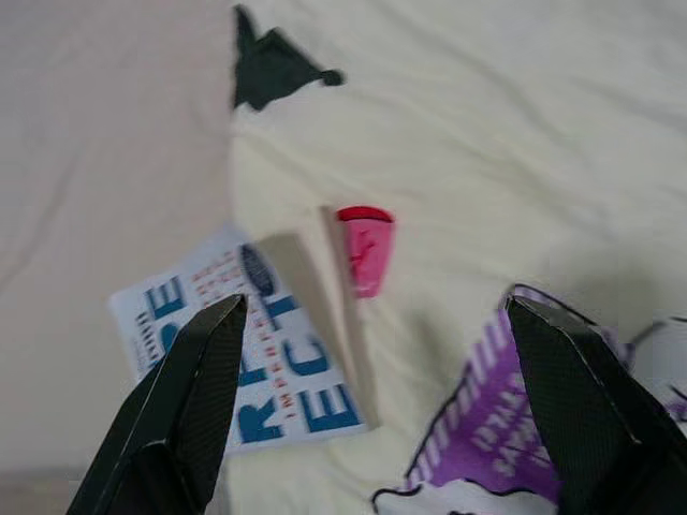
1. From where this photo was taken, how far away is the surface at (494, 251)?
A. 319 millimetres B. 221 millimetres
B. 221 millimetres
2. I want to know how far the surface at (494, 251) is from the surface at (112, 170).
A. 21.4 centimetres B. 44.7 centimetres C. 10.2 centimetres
B. 44.7 centimetres
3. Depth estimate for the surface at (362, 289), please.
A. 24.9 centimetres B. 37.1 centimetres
A. 24.9 centimetres
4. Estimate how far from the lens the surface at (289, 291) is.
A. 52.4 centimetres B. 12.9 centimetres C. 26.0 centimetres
C. 26.0 centimetres
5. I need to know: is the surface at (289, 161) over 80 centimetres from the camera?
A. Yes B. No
B. No
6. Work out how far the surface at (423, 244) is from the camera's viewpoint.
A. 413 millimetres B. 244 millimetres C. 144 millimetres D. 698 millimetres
B. 244 millimetres
